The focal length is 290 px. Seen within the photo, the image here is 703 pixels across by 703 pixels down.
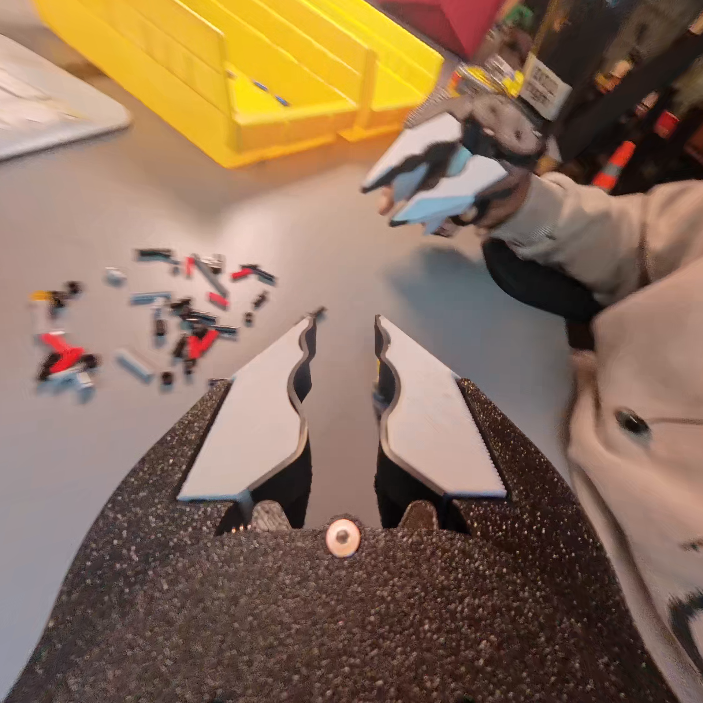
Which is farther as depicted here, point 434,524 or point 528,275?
point 528,275

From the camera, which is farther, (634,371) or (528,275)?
(528,275)

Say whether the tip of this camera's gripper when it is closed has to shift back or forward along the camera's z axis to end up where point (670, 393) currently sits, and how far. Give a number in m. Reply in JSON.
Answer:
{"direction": "forward", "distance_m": 0.075}

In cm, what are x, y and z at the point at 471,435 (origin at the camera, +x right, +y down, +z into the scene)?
(3.1, 2.2, 7.7)

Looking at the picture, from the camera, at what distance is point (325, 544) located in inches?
2.03

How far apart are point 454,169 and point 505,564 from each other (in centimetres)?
29.2

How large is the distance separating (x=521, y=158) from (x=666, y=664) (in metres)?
0.35

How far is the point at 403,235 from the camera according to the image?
346 millimetres

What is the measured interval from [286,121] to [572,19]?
226 mm

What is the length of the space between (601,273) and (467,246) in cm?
16.3

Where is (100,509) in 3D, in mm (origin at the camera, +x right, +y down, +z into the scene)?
(-113, 71, 132)

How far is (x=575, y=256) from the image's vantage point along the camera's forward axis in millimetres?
358

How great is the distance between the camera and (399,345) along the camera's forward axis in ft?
0.37

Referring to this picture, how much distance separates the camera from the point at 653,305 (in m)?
0.26

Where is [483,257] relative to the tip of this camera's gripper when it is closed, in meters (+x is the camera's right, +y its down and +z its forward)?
(0.172, -0.108, 0.232)

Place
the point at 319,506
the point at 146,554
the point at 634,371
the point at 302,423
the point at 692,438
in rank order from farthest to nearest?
the point at 634,371 > the point at 692,438 > the point at 319,506 > the point at 302,423 > the point at 146,554

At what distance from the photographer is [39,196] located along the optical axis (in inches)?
8.11

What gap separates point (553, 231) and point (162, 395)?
16.27 inches

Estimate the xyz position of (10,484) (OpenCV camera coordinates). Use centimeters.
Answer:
(-14.8, 5.8, 12.8)

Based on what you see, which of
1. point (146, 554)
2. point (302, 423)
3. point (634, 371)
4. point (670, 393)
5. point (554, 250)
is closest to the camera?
point (146, 554)

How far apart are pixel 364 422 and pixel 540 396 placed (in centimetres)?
18.8

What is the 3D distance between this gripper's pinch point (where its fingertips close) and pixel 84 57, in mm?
434

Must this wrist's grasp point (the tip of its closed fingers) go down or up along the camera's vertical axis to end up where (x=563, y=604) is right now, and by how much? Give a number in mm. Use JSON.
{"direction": "down", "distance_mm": 55}

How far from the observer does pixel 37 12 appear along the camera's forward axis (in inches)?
12.65

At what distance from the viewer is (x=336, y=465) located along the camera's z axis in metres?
0.18

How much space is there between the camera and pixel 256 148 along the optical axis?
28.2cm

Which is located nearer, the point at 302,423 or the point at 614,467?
the point at 302,423
